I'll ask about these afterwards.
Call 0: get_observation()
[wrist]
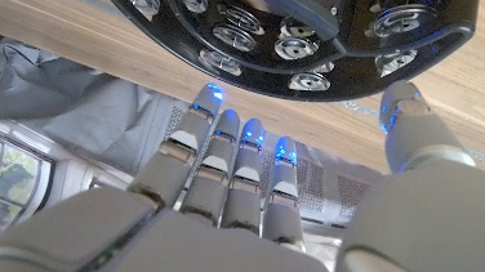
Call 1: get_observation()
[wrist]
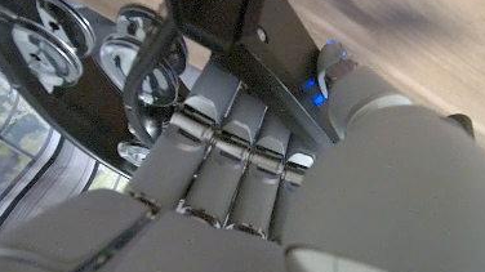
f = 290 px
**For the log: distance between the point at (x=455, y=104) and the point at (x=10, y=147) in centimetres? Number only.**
60.4

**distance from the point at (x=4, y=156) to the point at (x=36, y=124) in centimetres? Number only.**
6.3

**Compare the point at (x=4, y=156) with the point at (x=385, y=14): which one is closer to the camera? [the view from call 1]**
point at (x=385, y=14)

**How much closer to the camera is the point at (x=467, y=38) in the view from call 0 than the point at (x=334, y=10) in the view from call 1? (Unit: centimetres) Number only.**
6.8

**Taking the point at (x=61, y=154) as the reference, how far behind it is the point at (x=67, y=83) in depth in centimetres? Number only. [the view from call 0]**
7.7

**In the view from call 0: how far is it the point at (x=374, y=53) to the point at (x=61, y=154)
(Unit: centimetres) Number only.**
50.1

